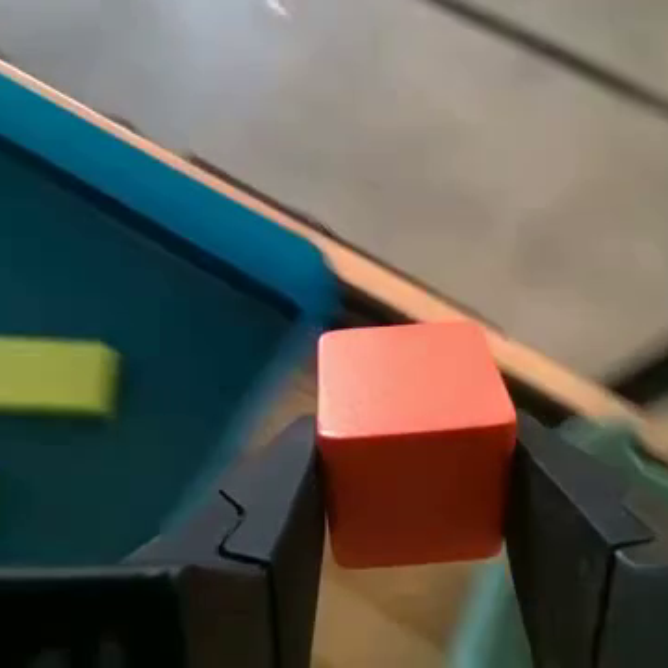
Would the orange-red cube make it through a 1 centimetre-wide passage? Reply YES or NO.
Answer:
NO
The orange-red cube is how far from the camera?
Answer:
approx. 8.7 centimetres
